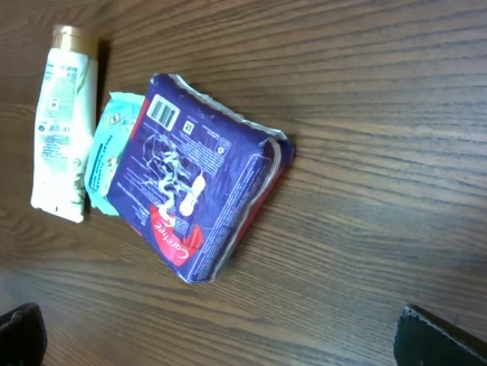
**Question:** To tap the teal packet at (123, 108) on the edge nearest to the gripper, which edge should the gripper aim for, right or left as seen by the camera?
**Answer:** right

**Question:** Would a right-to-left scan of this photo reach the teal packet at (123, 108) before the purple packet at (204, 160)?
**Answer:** no

